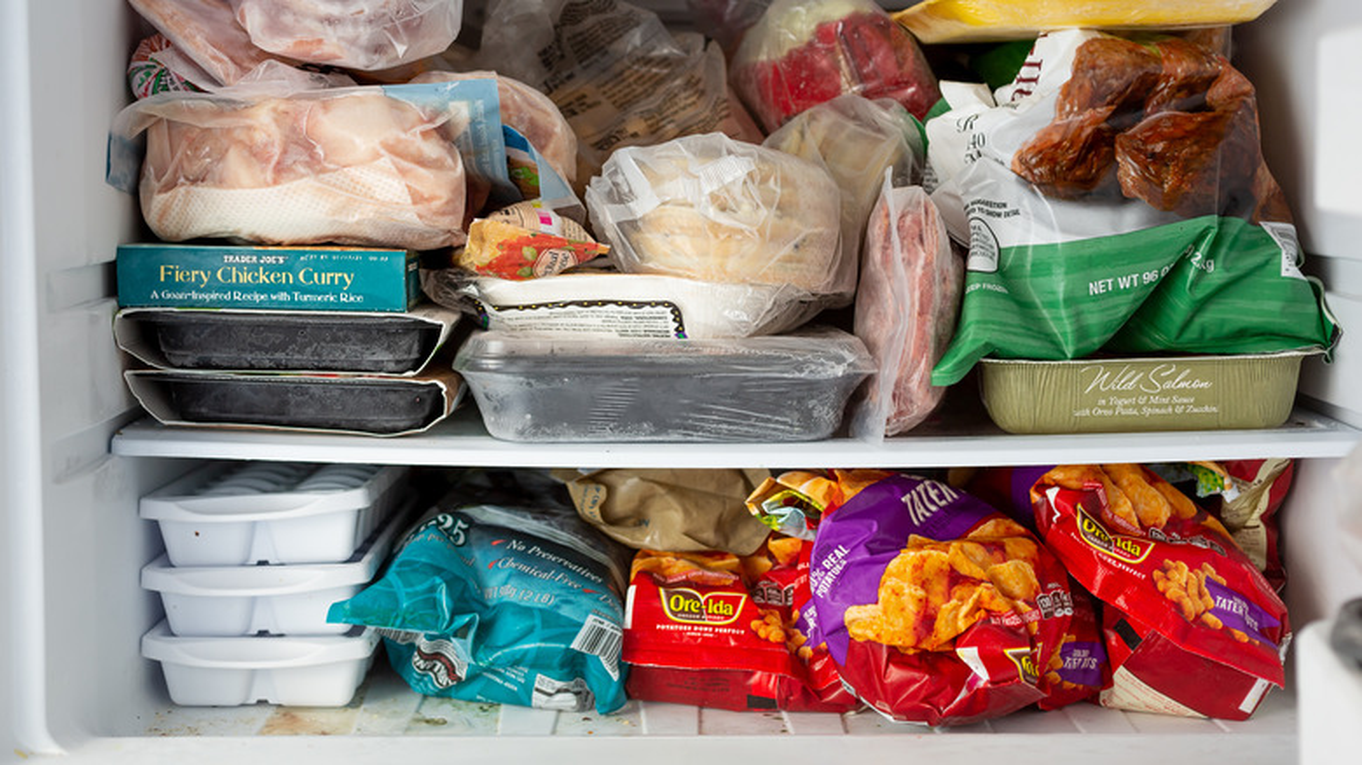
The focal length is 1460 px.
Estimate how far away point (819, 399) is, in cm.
79.5
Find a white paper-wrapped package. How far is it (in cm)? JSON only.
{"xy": [620, 304], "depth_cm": 79.0}
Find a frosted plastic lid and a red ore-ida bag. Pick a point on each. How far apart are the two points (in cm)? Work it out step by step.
Frosted plastic lid: at (667, 353), depth ≈ 78.4 cm
Red ore-ida bag: at (938, 605), depth ≈ 78.3 cm
Offset across the image ≈ 19.8 cm
Depth offset = 78.4 - 78.3 = 0.1 cm
Distance = √(offset across the image² + depth offset²) = √(19.8² + 0.1²) = 19.8 cm
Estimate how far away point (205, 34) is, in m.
0.793
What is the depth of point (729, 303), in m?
0.791
